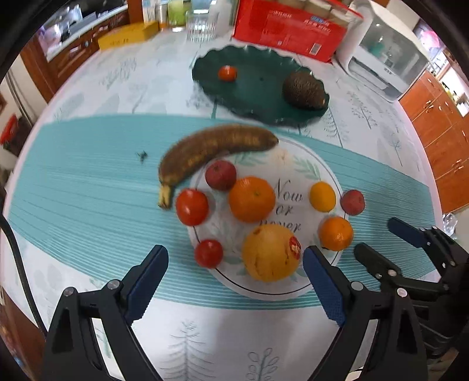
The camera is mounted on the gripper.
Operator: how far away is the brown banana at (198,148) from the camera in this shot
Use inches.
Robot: The brown banana at (198,148) has a depth from the camera of 7.0 inches.
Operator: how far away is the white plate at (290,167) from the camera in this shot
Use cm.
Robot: Measured from the camera, the white plate at (290,167) is 21.9 centimetres away.
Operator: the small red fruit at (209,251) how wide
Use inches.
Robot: The small red fruit at (209,251) has a width of 1.0 inches.
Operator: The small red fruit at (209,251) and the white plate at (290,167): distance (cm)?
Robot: The segment joining the small red fruit at (209,251) and the white plate at (290,167) has a length of 14.4 centimetres.
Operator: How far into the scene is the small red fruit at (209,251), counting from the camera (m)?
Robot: The z-distance from the camera to the small red fruit at (209,251) is 0.154 metres.
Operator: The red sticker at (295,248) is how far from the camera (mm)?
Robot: The distance from the camera to the red sticker at (295,248) is 137 millimetres.
